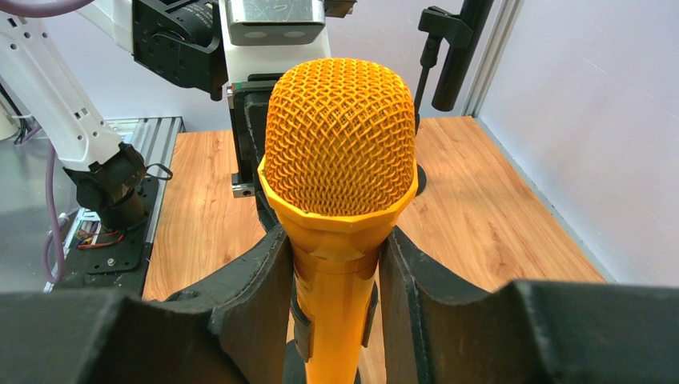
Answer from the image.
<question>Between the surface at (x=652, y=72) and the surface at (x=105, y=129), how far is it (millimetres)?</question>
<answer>~760 millimetres</answer>
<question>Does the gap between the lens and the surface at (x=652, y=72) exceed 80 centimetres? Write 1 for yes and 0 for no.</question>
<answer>0</answer>
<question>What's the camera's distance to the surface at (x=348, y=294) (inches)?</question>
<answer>Maybe 5.1 inches.</answer>
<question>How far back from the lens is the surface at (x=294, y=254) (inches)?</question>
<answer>I'd estimate 4.9 inches.</answer>
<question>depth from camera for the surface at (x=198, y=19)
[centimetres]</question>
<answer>Around 25.8 centimetres.</answer>
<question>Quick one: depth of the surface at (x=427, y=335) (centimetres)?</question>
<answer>It's 6.1 centimetres away.</answer>
